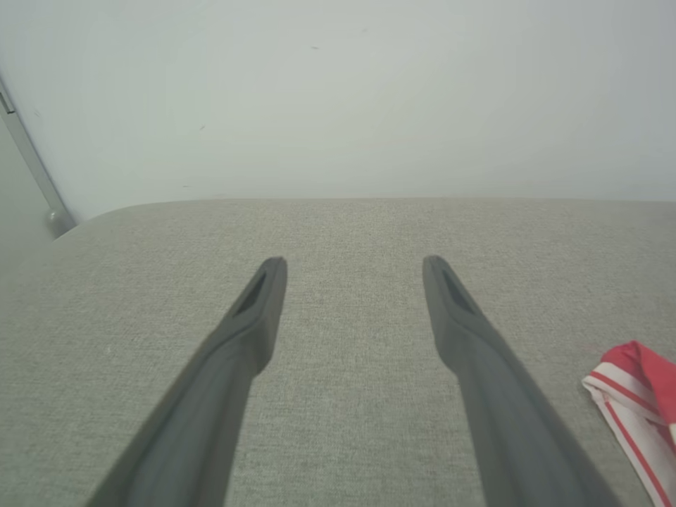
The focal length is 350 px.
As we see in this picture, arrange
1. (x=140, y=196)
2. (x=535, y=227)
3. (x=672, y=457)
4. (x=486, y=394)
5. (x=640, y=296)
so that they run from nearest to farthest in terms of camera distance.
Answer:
(x=486, y=394)
(x=672, y=457)
(x=640, y=296)
(x=535, y=227)
(x=140, y=196)

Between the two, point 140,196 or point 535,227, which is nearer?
point 535,227

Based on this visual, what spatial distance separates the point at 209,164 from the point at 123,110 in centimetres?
16.6

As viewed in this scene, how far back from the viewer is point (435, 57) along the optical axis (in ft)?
1.625

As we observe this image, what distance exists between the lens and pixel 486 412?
0.062 m

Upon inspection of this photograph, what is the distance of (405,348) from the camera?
0.229 meters

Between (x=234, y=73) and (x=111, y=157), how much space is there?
0.314 metres

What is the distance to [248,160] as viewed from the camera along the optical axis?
647mm

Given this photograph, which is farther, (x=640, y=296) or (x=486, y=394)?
(x=640, y=296)

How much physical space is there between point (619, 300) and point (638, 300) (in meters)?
0.014

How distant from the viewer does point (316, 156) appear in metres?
0.618

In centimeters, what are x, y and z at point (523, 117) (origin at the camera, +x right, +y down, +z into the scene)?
(30.0, -22.0, 52.4)

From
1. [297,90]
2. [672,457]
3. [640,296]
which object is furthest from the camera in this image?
[297,90]

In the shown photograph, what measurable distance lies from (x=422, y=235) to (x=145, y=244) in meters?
0.285

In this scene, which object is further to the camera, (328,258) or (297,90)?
(297,90)

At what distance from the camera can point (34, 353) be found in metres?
0.258

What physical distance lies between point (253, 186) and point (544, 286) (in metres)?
0.549

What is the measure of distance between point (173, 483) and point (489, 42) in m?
0.593

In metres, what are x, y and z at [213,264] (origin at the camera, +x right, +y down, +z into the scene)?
(-0.113, 0.010, 0.328)

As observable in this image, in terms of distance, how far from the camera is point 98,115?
63.8cm

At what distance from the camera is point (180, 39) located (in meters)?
0.538

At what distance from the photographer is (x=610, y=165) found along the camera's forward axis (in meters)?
0.548

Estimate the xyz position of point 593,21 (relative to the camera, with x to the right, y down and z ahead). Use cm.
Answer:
(36.2, -33.0, 43.5)
